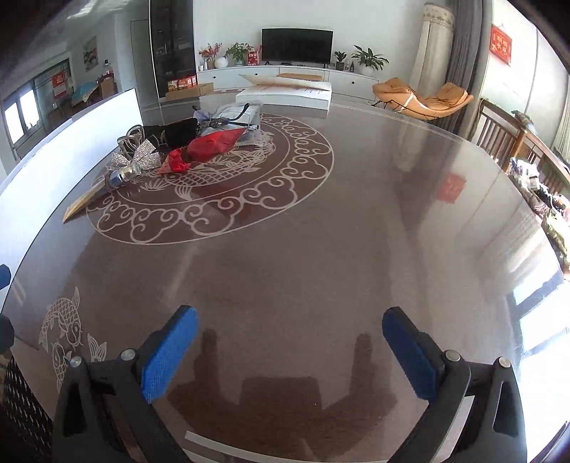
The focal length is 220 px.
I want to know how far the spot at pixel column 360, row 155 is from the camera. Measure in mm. ~259 millimeters
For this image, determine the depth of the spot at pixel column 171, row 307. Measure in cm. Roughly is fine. ~13 centimeters
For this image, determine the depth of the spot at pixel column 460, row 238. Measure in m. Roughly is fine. ~0.17 meters
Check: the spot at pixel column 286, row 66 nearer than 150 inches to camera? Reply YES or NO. YES
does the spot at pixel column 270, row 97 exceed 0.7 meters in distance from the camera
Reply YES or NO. NO
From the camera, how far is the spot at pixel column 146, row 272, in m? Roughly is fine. ~0.14 meters
